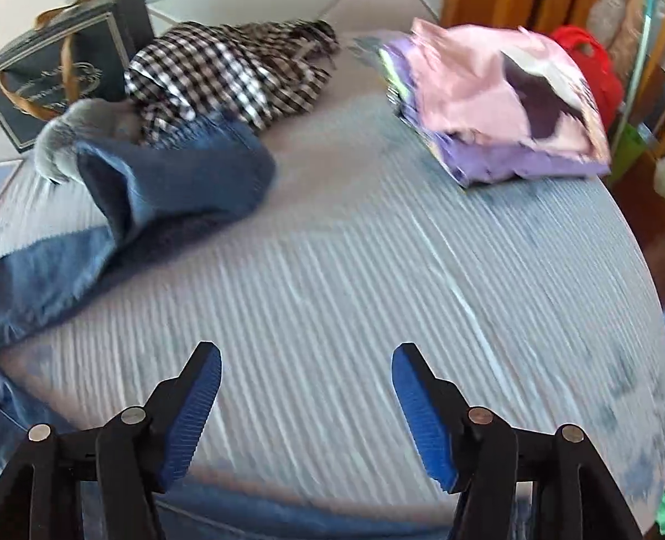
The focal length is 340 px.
**Along the viewing direction, how far away is the point at (x=159, y=250)?
a. 292 mm b. 146 mm**
a. 292 mm

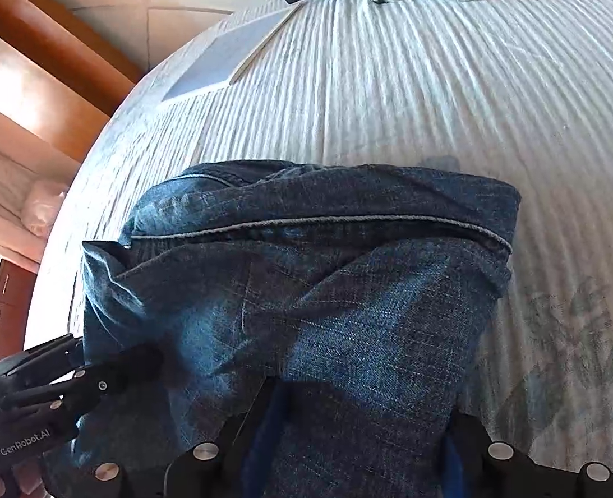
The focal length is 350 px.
**Along the viewing direction, how far away is the point at (x=383, y=270)?
a. 50 mm b. 73 mm c. 106 mm**
c. 106 mm

